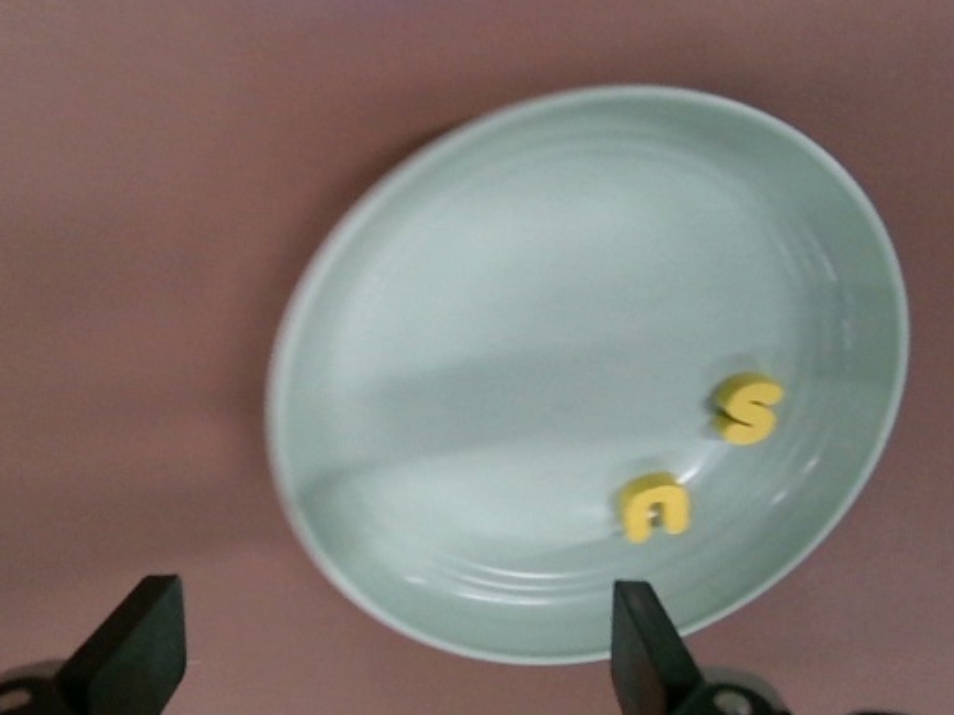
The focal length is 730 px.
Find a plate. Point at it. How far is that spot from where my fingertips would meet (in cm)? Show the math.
Where the fingertips would meet: pixel (404, 595), depth ≈ 16.4 cm
Plate: pixel (512, 335), depth ≈ 23.2 cm
Ahead = object depth − fingertip depth = 23.2 − 16.4 = 6.8 cm
Right of the fingertips ≈ 3.0 cm
Down from the fingertips ≈ -5.8 cm
Distance = √(ahead² + right² + down²) = √(6.8² + 3.0² + (-5.8)²) = 9.4 cm
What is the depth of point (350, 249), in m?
0.20
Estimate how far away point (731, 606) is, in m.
0.26
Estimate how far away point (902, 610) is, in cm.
31.1
